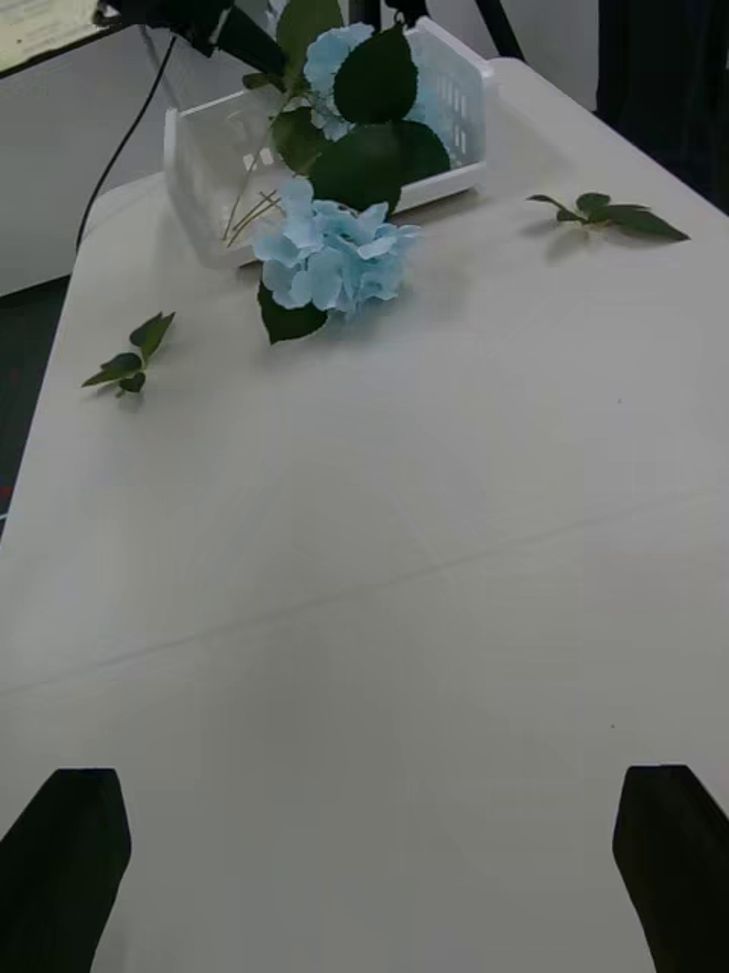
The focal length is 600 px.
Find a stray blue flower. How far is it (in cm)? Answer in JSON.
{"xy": [325, 260], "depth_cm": 53.2}
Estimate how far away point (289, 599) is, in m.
0.412
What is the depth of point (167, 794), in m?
0.349
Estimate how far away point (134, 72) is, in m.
1.905
